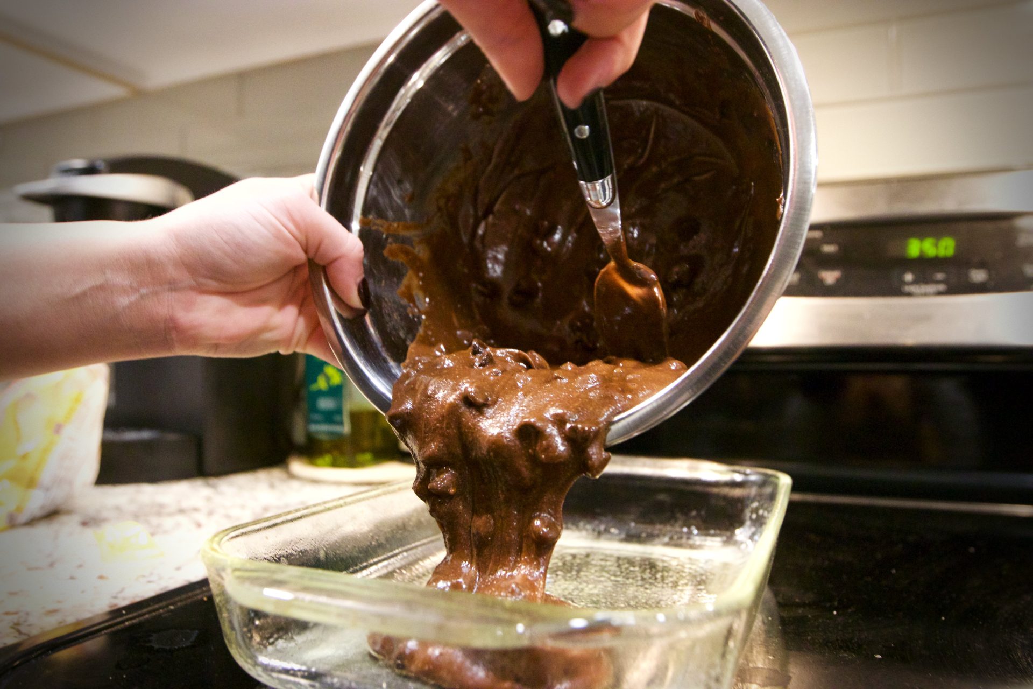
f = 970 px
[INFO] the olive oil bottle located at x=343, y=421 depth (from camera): 86 centimetres
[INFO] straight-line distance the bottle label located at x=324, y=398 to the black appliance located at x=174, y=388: 13 centimetres
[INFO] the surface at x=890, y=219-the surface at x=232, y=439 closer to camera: the surface at x=890, y=219
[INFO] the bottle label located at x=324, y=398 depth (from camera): 86 centimetres
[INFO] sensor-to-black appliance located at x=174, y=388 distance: 85 centimetres
